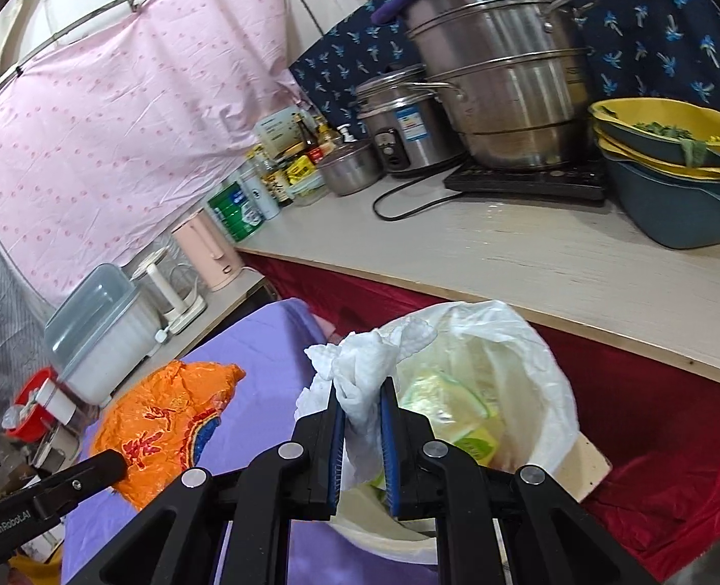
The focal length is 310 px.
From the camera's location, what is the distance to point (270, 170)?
105.1 cm

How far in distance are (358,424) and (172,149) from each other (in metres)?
1.149

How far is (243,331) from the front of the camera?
58.1cm

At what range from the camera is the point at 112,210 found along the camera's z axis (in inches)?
31.11

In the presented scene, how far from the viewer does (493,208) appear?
1.500 ft

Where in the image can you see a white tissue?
[361,367]

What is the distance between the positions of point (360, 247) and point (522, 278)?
0.976 ft

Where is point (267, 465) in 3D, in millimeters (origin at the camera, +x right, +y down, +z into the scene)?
(-22, 41, 66)

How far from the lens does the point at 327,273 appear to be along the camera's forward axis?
0.842 m

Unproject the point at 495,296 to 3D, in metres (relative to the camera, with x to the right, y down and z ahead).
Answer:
(0.142, 0.003, 0.312)

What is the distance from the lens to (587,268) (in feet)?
0.908

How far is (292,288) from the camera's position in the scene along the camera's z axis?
1.022 metres

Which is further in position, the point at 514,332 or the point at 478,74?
the point at 478,74

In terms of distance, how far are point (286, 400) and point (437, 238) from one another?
0.312m

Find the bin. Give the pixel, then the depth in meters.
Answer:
(503, 377), 0.299 meters

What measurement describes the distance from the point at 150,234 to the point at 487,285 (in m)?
1.056

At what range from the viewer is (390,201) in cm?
66.5

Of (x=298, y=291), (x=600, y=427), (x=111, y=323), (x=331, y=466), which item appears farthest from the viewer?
(x=298, y=291)

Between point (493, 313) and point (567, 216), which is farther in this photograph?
point (567, 216)
